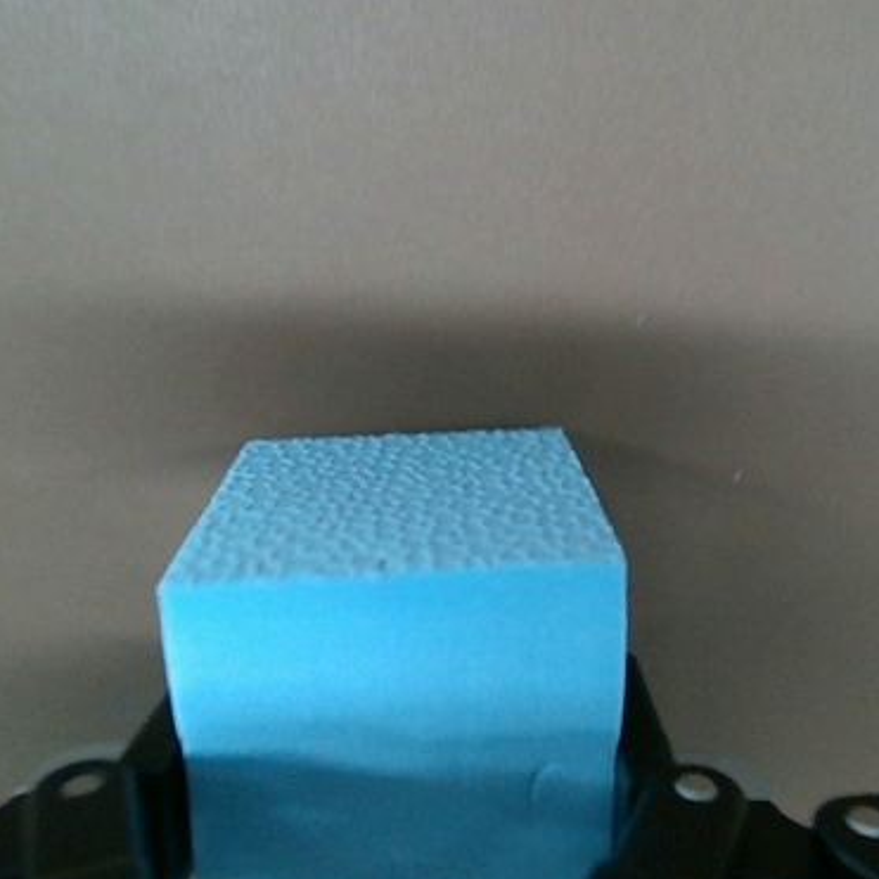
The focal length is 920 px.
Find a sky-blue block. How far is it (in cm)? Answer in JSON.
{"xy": [396, 607], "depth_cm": 11.8}
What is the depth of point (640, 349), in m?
0.168
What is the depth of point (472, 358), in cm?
16.4
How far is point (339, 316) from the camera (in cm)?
16.0
